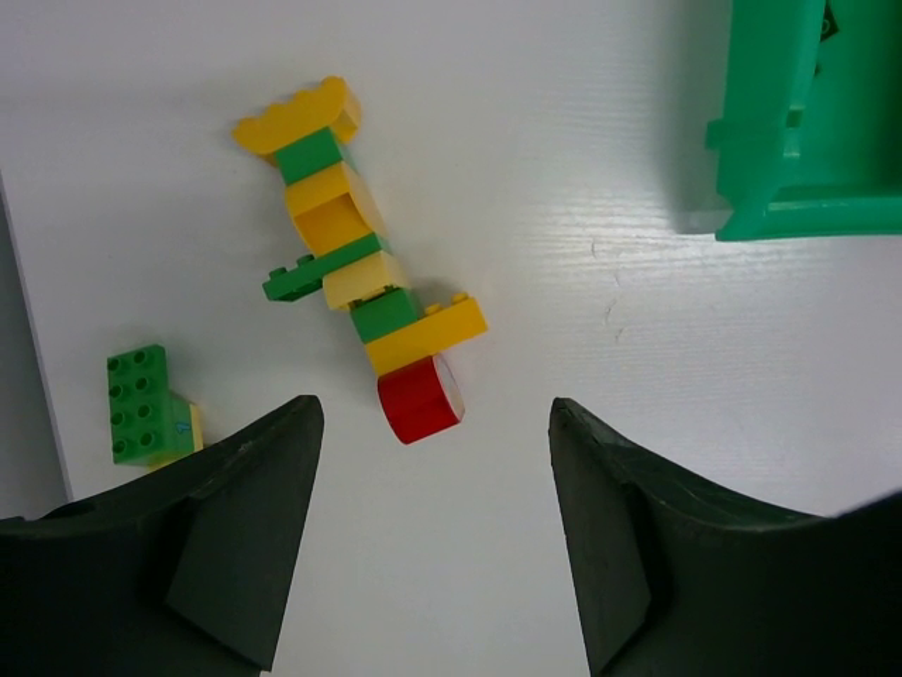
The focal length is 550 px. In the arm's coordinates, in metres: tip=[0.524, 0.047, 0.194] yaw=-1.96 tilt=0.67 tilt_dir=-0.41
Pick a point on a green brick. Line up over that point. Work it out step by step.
Green brick: pixel (392, 310)
Going straight down, the gripper lands at: (440, 320)
Gap right in the image ≈ -0.025 m
Gap up in the image ≈ 0.005 m
Image right, in the arm's axes = (cos(yaw), sin(yaw)) = (cos(-1.96), sin(-1.96)) = (-0.379, -0.925)
Image up, in the arm's axes = (-sin(yaw), cos(yaw)) = (0.925, -0.379)
Move = gap right × image right + gap up × image up = -0.025 × (-0.379, -0.925) + 0.005 × (0.925, -0.379) = (0.014, 0.021) m
Goal = tip + move = (0.524, 0.047) + (0.014, 0.021) = (0.538, 0.068) m
Distance to move = √(0.014² + 0.021²) = 0.025 m
Lined up before moving (within 0.02 m)? 0.025 ≥ 0.02, so no
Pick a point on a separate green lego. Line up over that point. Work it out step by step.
Separate green lego: pixel (155, 429)
Going straight down, the gripper lands at: (440, 320)
Gap right in the image ≈ -0.158 m
Gap up in the image ≈ -0.060 m
Image right, in the arm's axes = (cos(yaw), sin(yaw)) = (cos(-1.96), sin(-1.96)) = (-0.379, -0.925)
Image up, in the arm's axes = (-sin(yaw), cos(yaw)) = (0.925, -0.379)
Move = gap right × image right + gap up × image up = -0.158 × (-0.379, -0.925) + (-0.060) × (0.925, -0.379) = (0.004, 0.169) m
Goal = tip + move = (0.524, 0.047) + (0.004, 0.169) = (0.528, 0.216) m
Distance to move = √(0.004² + 0.169²) = 0.169 m
Lined up before moving (within 0.02 m)? 0.169 ≥ 0.02, so no
